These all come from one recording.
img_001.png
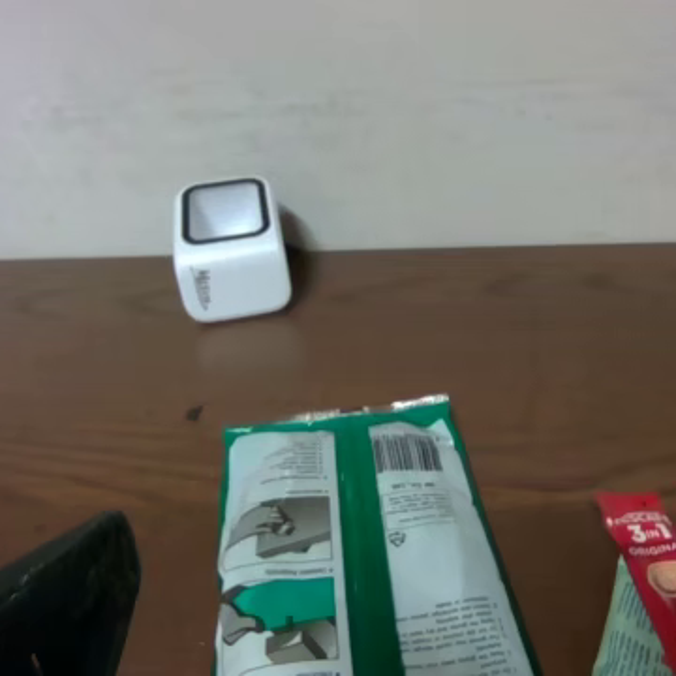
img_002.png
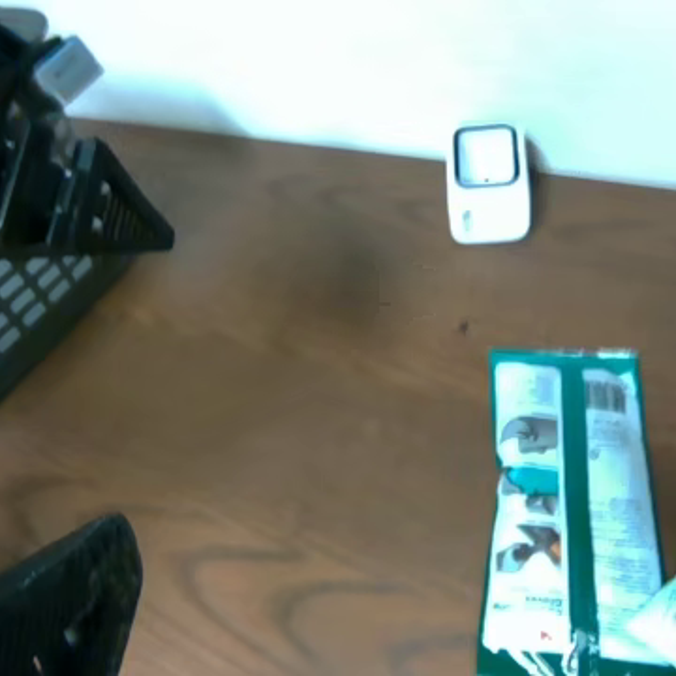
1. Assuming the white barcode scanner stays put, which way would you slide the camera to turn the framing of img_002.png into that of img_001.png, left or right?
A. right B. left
A
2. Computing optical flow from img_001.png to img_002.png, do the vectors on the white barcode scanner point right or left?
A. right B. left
A
